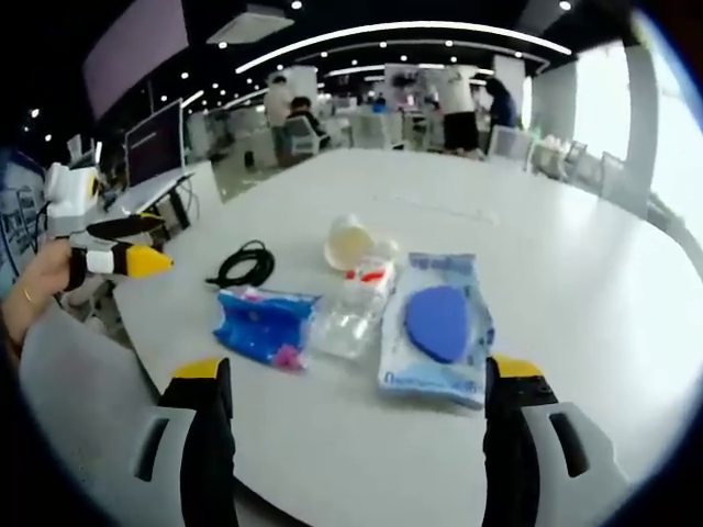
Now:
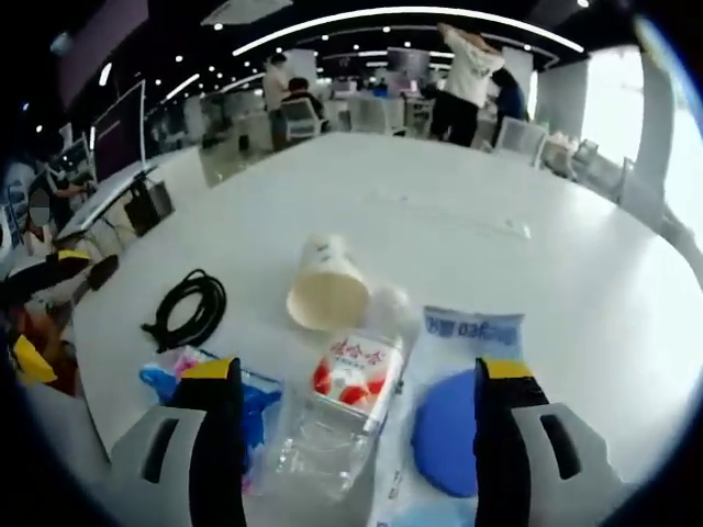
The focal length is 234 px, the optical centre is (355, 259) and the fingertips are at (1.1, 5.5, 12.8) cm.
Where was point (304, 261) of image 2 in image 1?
[334, 227]
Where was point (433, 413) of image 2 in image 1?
[418, 307]
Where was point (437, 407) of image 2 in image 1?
[419, 303]
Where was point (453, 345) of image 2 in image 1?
[428, 273]
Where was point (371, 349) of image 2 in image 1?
[377, 261]
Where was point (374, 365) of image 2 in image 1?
[379, 267]
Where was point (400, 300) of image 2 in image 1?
[393, 246]
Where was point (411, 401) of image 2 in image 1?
[402, 301]
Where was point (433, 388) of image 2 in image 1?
[416, 294]
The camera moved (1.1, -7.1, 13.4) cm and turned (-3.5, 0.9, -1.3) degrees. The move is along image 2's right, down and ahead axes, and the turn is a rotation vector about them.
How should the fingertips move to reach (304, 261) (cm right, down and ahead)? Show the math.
Same point in image 1: (334, 227)
Lens distortion: small
Without the rotation = (334, 227) rotated by (3.5, -0.9, 1.3) degrees = (331, 212)
Disparity in y = 212 − 261 = -49 px
Pixels from centre = 212 − 259 = -47 px
Depth = (focal length × move down − pixels from centre × move ahead) ÷ disparity = (234 × (-7.1) − (-47) × 13.4) ÷ (-49) = (-1661.4 − (-629.8)) ÷ (-49) = -1031.6 ÷ (-49) = 21.1 cm
Right of the camera = (x − centre x) × depth ÷ focal length = (304 − 355) × 21.1 ÷ 234 = -4.6 cm
Down from the camera = (y − centre y) × depth ÷ focal length = (261 − 259) × 21.1 ÷ 234 = 0.2 cm
From the fingertips = (right, down, depth) − fingertips = (-4.6, 0.2, 21.1) − (1.1, 5.5, 12.8) = (-5.7, -5.3, 8.3) cm
If I closed now, would that point be between the fingertips? no
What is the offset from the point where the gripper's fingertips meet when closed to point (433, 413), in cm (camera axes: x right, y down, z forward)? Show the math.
Same point in image 1: (418, 307)
Lens distortion: too large to triangulate
Depth by eye ≈ 13.4 cm
Right of the camera ≈ 5.5 cm
Down from the camera ≈ 11.0 cm
From the fingertips = (right, down, depth) − fingertips = (5.5, 11.0, 13.4) − (1.1, 5.5, 12.8) = (4.4, 5.5, 0.6) cm
If I closed now, would that point be between the fingertips? no
